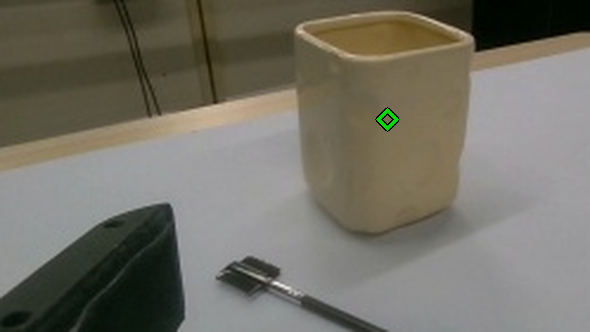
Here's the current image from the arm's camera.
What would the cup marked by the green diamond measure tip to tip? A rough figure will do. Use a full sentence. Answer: Lengthwise, the cup marked by the green diamond comes in at around 0.14 m.
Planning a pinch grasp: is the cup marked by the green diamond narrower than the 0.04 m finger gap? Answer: no
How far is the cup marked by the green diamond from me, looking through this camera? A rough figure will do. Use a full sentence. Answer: Looking through the camera, the cup marked by the green diamond is about 0.26 m away.
